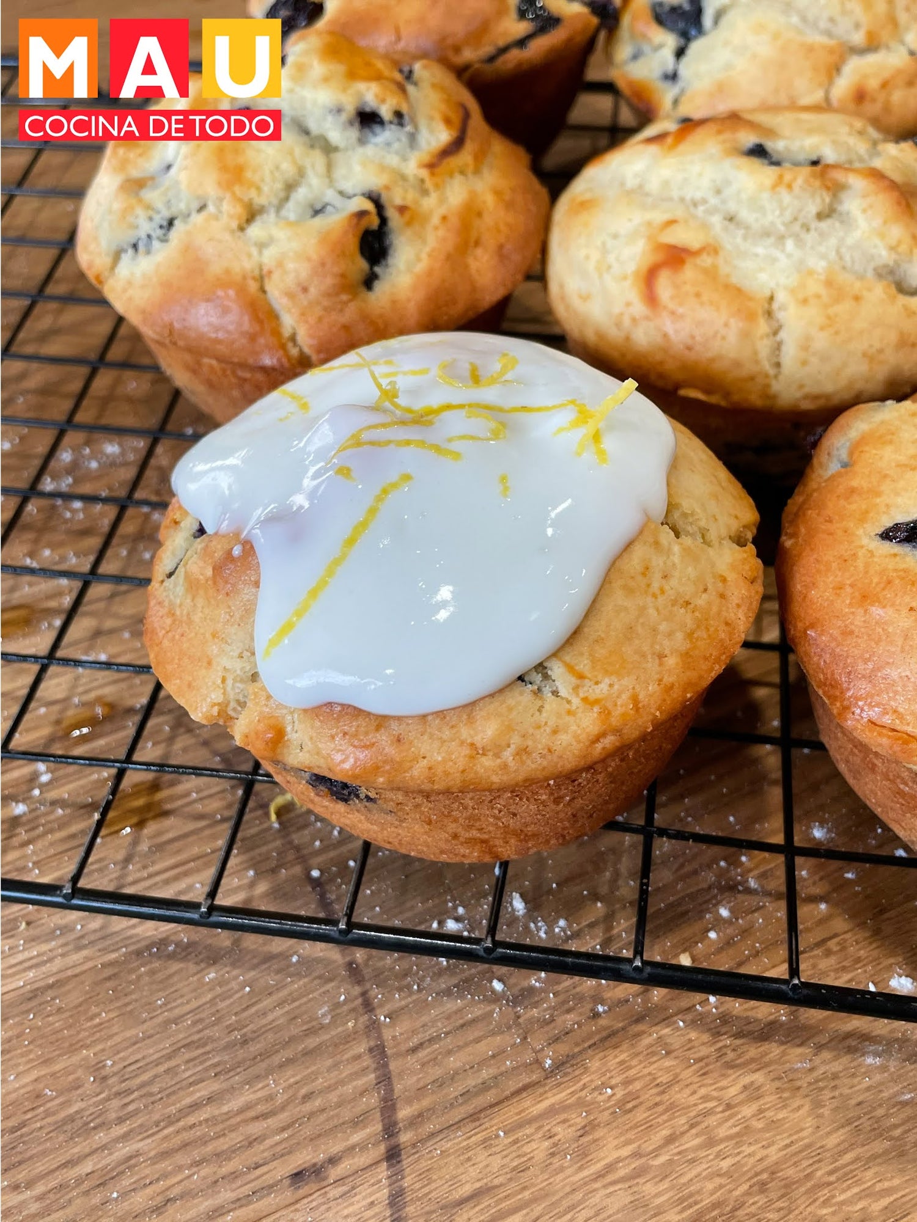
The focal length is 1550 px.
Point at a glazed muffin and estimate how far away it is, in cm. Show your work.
Pixel: (493, 581)
Opposite edges: (150, 596), (757, 591)
Apparent size = sqrt((757 - 150)^2 + (596 - 591)^2) = 607 px
Actual size ≈ 8.2 cm
Depth = focal length * actual size / apparent size = 1550 * 8.2 / 607 = 20.9 cm
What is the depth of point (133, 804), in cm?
24.5
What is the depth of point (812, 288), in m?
0.236
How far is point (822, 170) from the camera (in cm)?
24.3
